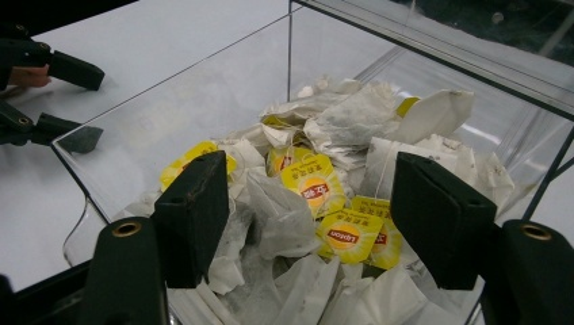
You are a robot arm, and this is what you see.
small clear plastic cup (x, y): No small clear plastic cup visible.
tea bags pixel: <351, 122>
viewer distance to point <563, 113>: 10.9cm.
